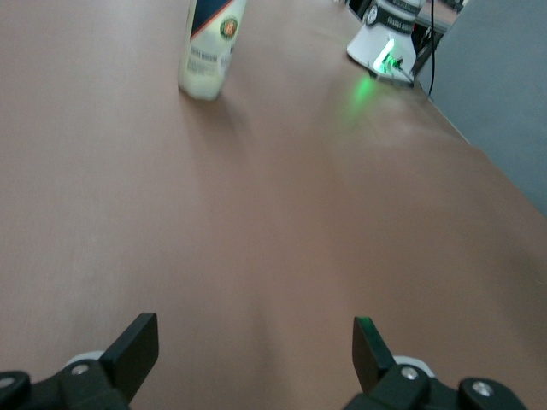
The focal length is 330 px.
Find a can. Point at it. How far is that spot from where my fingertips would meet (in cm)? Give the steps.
Where the fingertips would meet: at (255, 333), depth ≈ 16.4 cm
Can: at (211, 44), depth ≈ 46.3 cm
Forward = object depth − fingertip depth = 46.3 − 16.4 = 29.9 cm
Right of the fingertips ≈ -8.1 cm
Down from the fingertips ≈ -29.3 cm
Total distance = √(forward² + right² + down²) = √(29.9² + (-8.1)² + (-29.3)²) = 42.6 cm
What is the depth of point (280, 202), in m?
0.435
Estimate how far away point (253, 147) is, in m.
0.495
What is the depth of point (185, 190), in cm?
39.0
